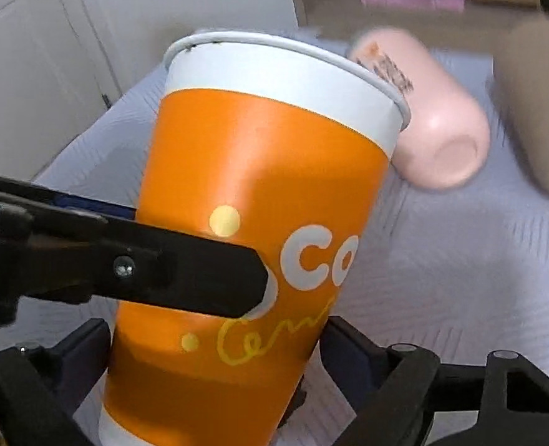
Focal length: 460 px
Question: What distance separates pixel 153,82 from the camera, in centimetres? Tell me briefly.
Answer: About 42.8 centimeters from the camera.

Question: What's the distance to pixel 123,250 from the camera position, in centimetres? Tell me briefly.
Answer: Maybe 8.8 centimeters.

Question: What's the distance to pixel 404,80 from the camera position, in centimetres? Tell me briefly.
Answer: That's 23.1 centimeters.

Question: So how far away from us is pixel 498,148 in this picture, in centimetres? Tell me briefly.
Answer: 26.8 centimeters, roughly.

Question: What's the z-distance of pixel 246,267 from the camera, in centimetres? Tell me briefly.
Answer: It's roughly 9.7 centimeters from the lens.

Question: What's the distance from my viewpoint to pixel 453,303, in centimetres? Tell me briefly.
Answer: It's about 20.0 centimeters away.

